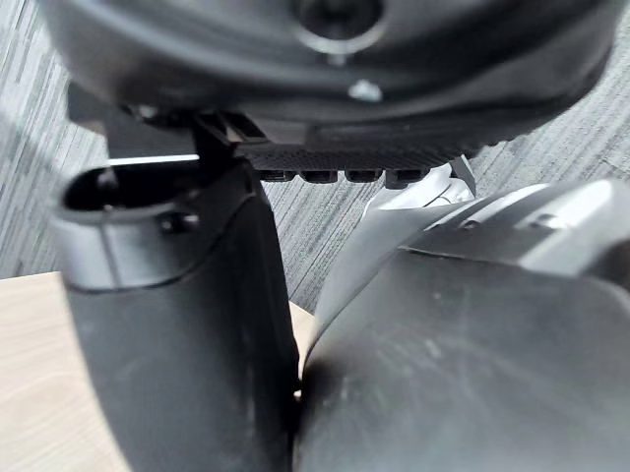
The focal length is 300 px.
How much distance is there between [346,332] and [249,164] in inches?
1.89

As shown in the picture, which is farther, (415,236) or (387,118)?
(415,236)

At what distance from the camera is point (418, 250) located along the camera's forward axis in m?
0.09

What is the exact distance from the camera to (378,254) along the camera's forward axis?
101 millimetres

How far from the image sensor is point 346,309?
85 millimetres

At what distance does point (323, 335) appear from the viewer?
83 millimetres

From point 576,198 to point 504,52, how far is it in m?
0.06

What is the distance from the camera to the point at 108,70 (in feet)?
0.15

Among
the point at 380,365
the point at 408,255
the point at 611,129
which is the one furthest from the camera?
the point at 611,129

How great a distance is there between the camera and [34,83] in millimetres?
908

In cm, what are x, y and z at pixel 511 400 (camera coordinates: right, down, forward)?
(3.0, 2.6, 4.8)

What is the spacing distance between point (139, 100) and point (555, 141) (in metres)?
0.61

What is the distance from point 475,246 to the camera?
7.3 cm

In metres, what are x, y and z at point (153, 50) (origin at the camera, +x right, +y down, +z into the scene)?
(-0.024, -0.027, 0.041)

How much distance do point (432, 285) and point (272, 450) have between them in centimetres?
5.0

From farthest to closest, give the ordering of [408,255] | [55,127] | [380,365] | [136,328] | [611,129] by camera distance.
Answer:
[55,127], [611,129], [408,255], [380,365], [136,328]

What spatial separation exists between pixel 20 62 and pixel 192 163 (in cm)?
140.7

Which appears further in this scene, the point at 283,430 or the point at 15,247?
the point at 15,247

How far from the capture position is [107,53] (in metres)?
0.04

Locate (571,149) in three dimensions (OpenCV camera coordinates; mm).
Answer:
(402, -146, 478)

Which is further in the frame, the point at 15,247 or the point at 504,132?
the point at 15,247

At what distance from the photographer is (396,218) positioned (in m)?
0.13

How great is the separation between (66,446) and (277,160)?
406 millimetres
